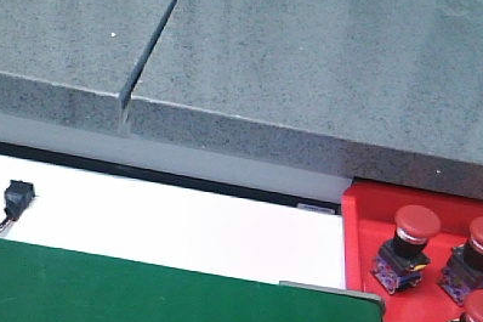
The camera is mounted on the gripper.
[INFO] the red button at pixel 418,220_width: 0.036 m.
